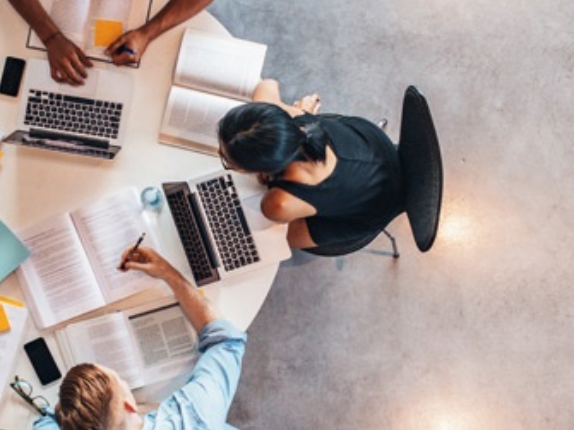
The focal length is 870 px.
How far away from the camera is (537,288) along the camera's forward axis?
11.4 feet

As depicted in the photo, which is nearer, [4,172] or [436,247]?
[4,172]

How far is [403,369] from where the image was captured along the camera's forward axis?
345 centimetres

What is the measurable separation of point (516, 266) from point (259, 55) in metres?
1.51

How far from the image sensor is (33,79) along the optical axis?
95.9 inches

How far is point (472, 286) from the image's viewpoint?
346cm

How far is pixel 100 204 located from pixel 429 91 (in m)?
1.56

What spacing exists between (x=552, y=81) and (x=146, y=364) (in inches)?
79.0

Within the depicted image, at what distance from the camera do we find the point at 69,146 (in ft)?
7.99

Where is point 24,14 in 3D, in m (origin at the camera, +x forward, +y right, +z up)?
(2.41, -0.75, 0.57)

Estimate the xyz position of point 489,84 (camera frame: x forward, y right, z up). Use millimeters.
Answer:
(3461, 795, 515)

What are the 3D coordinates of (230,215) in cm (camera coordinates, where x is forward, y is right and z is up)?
(247, -16, 0)

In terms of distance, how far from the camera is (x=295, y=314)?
340 cm

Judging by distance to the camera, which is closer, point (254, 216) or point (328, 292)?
point (254, 216)

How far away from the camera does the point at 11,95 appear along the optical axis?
95.8 inches

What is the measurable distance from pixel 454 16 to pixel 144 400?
196 cm

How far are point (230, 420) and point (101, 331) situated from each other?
1.10 meters

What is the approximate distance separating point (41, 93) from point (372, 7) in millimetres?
1513

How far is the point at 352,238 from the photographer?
8.79 ft

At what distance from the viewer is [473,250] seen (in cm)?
346

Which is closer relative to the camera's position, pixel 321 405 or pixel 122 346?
pixel 122 346
